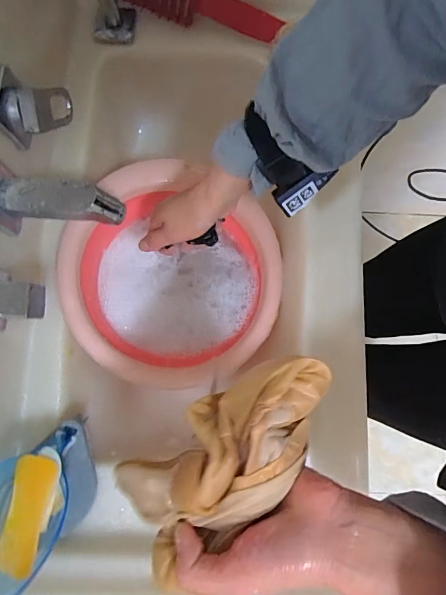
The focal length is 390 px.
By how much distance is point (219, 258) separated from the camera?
0.556 m

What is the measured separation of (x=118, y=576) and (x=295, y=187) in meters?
0.423

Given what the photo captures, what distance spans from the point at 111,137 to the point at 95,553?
1.742 feet

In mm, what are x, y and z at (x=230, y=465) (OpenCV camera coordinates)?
(5, 108, 250)

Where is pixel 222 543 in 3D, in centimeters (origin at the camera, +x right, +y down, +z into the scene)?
(0.0, 15.5, 24.5)

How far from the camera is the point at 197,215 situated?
39.2 cm

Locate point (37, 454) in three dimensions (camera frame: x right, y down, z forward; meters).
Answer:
(-0.178, 0.151, 0.377)

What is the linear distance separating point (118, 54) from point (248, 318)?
0.405 m

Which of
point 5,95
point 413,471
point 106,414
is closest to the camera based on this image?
point 5,95

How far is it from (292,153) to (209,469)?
249 mm

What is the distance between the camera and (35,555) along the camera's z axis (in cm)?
36.1

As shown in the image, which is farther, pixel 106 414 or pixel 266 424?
pixel 106 414

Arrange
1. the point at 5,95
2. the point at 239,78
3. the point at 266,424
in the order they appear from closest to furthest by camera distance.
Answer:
the point at 266,424 < the point at 5,95 < the point at 239,78

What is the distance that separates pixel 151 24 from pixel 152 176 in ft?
0.707

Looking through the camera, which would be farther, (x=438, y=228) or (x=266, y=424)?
(x=438, y=228)

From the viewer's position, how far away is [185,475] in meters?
0.254

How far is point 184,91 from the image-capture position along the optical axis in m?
0.559

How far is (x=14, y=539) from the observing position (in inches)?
14.13

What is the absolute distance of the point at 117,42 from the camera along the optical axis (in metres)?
0.526

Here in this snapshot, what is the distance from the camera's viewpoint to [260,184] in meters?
0.363

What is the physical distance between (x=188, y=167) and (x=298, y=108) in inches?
9.50

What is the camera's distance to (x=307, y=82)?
29.6 cm

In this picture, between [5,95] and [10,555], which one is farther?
[5,95]
